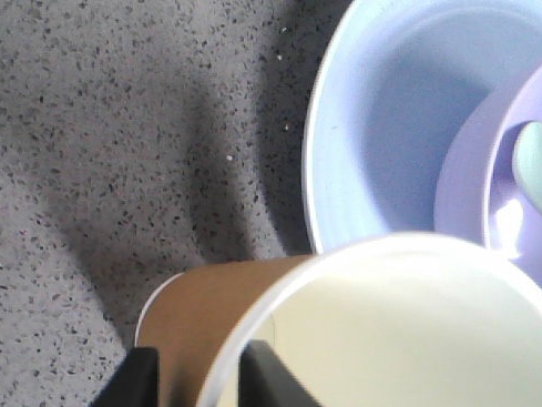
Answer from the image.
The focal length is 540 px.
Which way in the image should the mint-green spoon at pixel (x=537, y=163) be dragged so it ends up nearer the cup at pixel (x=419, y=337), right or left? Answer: left
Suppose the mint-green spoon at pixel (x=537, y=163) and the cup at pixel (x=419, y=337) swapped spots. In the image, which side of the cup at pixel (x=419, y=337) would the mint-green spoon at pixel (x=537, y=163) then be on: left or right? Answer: left
